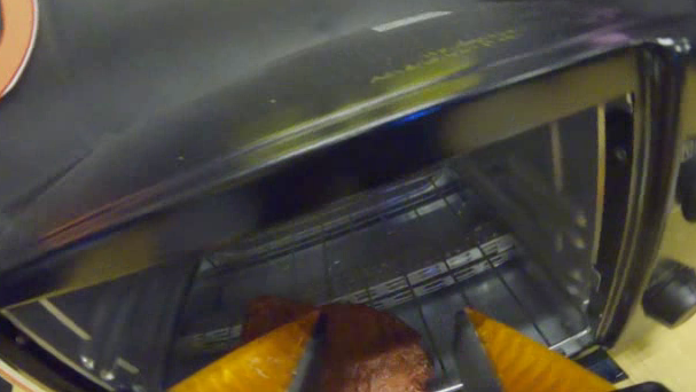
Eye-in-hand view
Tell me the distance from the camera to the spot at pixel (104, 244). In metres, please.
=> I'd say 0.076 metres.
How much distance lies between the spot at pixel (445, 173) and the spot at pixel (396, 326), point to point? In metres, please.
=> I get 0.175 metres.
How much further from the lens than the spot at pixel (280, 361) is the spot at pixel (380, 250)? In metres, please.
=> 0.137 metres more distance.
Which object lies further away from the lens, the spot at pixel (396, 326) or the spot at pixel (445, 173)?
=> It would be the spot at pixel (445, 173).
Give me the range from the camera to the spot at pixel (625, 381). In metres, please.
=> 0.138 metres from the camera.
distance from camera to the spot at pixel (200, 36)? In metres, please.
=> Its depth is about 0.376 metres.
Measure the spot at pixel (380, 250) to the spot at pixel (104, 244), straight line. In metres, please.
=> They're about 0.192 metres apart.
